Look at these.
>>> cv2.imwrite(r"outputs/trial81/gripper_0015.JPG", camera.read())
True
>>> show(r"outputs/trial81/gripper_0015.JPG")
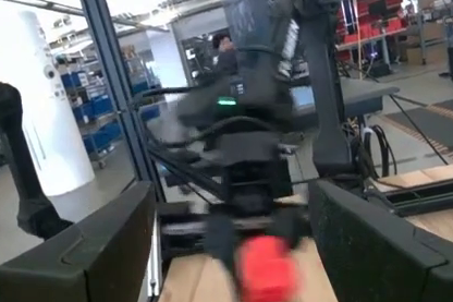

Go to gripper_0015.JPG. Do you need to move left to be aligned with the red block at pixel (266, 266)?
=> Nope
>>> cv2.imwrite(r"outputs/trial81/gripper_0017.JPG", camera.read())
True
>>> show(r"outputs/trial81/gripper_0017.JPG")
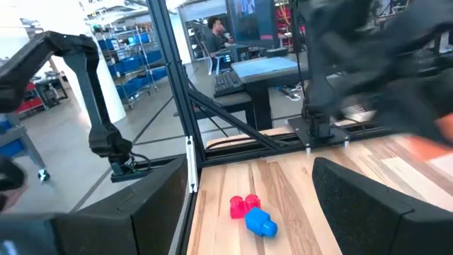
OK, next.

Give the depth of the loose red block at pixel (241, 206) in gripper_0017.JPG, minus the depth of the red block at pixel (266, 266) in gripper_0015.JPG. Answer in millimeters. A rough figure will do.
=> 176 mm
